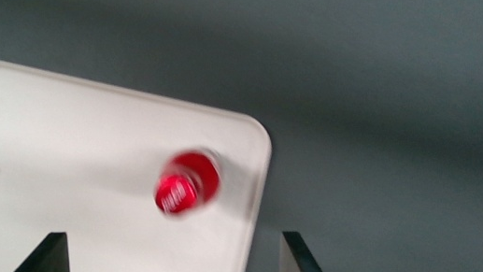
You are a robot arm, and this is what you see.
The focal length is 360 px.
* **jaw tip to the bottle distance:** 11.9 centimeters
